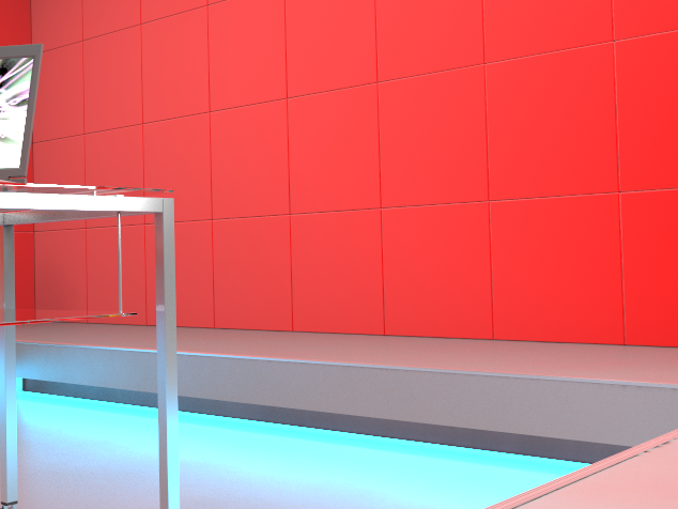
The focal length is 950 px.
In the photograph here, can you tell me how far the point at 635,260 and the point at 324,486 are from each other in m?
1.32

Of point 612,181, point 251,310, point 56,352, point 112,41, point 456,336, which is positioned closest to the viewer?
point 612,181

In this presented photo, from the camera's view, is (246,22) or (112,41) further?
(112,41)

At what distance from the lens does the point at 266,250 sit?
13.6 feet

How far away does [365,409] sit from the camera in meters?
2.76

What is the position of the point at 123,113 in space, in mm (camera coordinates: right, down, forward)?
(-1093, -714, 4827)

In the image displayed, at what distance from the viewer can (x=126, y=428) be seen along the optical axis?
129 inches

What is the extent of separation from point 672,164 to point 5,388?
207cm

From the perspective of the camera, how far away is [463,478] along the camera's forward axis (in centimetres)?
239

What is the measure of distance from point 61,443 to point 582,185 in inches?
74.4

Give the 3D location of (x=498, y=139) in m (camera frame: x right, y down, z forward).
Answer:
(0.57, -0.41, 3.37)

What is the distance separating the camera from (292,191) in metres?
4.05

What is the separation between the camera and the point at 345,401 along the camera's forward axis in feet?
9.23

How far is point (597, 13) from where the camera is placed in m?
3.11

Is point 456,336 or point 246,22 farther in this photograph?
point 246,22

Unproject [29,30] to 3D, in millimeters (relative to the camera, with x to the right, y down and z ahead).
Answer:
(-1749, -1267, 5375)

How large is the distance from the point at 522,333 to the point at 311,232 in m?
1.07

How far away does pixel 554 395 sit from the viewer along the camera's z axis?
236 cm

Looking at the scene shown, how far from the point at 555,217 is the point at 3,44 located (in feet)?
11.3

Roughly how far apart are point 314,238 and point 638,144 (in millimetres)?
1456

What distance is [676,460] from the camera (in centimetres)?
140

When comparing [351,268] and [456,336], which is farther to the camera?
[351,268]

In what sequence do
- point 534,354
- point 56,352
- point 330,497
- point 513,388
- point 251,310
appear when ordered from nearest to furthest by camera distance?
point 330,497, point 513,388, point 534,354, point 56,352, point 251,310
